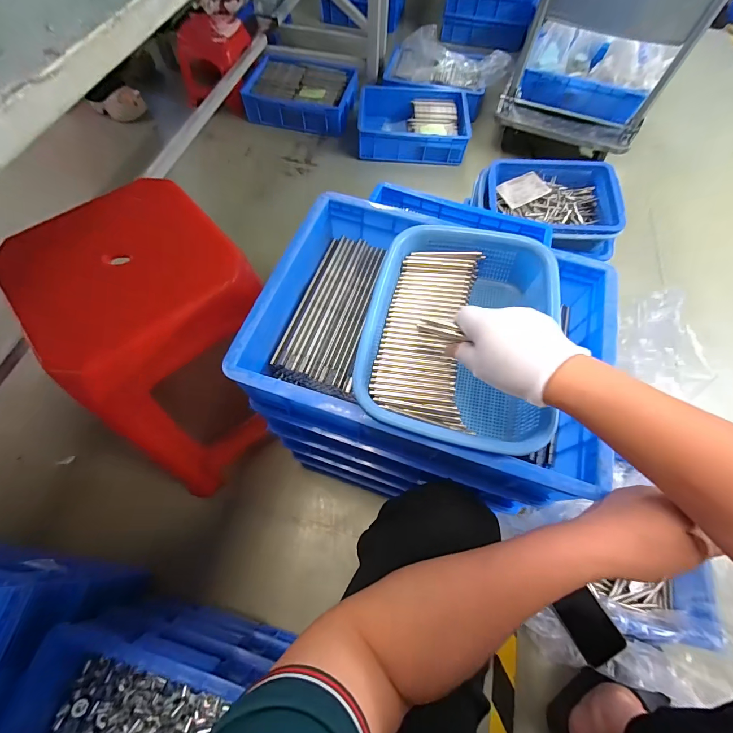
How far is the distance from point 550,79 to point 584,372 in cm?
135.2

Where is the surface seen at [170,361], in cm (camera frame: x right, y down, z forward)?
(-27.3, -0.7, 49.0)

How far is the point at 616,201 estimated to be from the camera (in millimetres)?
836

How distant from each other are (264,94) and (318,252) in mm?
1221

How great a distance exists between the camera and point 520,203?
2.950 feet

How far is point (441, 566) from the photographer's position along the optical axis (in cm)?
30.2

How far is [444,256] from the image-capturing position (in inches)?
18.92

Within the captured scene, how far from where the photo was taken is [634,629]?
0.598 m

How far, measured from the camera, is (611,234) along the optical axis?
0.810m

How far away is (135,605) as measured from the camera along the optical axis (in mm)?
623

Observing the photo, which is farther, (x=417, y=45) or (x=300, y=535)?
(x=417, y=45)

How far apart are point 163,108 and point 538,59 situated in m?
1.533

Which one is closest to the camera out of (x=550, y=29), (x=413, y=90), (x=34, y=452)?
(x=34, y=452)

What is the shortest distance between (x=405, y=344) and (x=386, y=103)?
53.03 inches

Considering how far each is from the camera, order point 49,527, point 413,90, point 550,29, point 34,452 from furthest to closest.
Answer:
1. point 413,90
2. point 550,29
3. point 34,452
4. point 49,527

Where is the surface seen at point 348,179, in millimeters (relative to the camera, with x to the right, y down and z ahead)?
(-67, -705, 1326)

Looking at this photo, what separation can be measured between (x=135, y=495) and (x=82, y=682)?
0.388 metres

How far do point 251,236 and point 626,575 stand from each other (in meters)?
1.270

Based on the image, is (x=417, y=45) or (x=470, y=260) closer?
(x=470, y=260)

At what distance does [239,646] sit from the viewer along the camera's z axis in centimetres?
51.3

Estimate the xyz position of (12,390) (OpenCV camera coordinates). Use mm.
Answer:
(-774, 52, 769)

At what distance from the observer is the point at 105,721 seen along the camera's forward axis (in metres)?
0.431

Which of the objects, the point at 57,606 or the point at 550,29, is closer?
the point at 57,606
